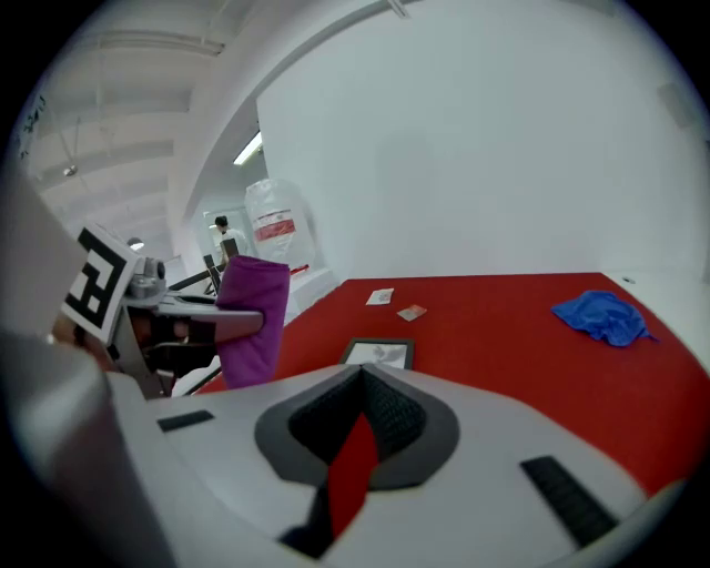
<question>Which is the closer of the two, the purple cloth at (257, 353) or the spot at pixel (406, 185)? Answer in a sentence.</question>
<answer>The nearer to the camera, of the purple cloth at (257, 353) and the spot at pixel (406, 185), is the purple cloth at (257, 353).</answer>
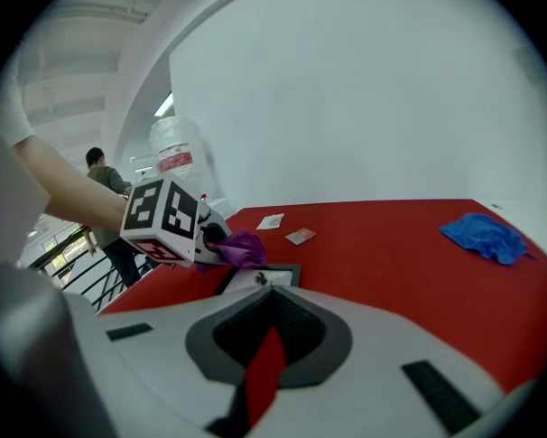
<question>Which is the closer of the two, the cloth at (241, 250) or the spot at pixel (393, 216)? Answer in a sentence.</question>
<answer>The nearer to the camera, of the cloth at (241, 250) and the spot at pixel (393, 216), is the cloth at (241, 250).</answer>
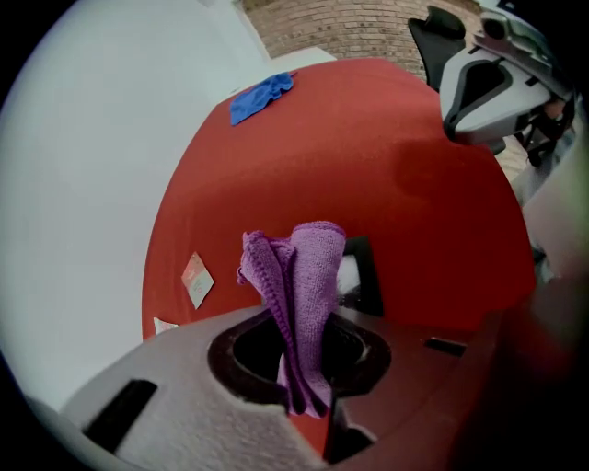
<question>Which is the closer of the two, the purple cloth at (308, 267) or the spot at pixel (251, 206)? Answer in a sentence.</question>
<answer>The nearer to the camera, of the purple cloth at (308, 267) and the spot at pixel (251, 206), is the purple cloth at (308, 267).</answer>
